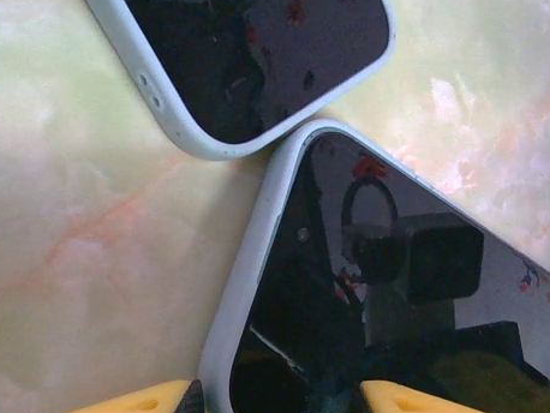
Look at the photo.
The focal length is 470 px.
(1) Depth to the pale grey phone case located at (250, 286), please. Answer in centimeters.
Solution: 9.5
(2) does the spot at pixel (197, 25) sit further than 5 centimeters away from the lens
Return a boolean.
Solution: True
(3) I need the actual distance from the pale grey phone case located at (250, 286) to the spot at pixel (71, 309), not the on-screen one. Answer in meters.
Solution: 0.034
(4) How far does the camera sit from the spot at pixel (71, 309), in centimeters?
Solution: 8.6
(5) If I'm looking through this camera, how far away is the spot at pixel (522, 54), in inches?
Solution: 7.6
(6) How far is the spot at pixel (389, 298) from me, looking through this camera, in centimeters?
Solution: 11.4
